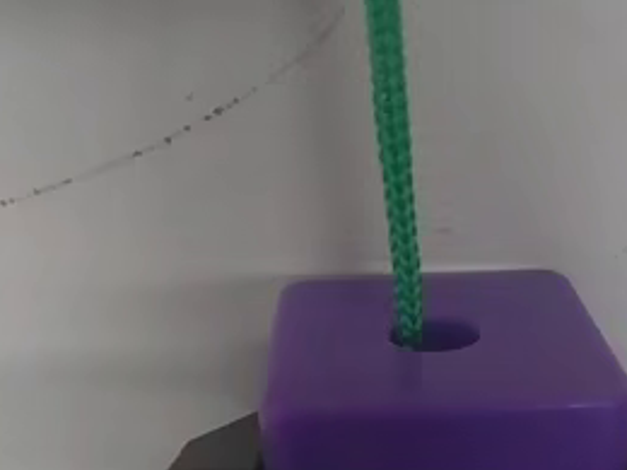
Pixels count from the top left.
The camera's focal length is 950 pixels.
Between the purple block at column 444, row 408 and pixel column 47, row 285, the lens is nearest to the purple block at column 444, row 408.
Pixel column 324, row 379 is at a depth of 3.0in.
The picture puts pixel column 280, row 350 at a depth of 3.2in.
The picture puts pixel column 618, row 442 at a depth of 2.9in.
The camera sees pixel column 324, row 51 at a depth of 3.5in.
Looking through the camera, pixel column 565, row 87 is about 3.5in away.
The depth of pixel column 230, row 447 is 3.2in.
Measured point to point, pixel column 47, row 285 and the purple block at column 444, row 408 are 1.8in apart.
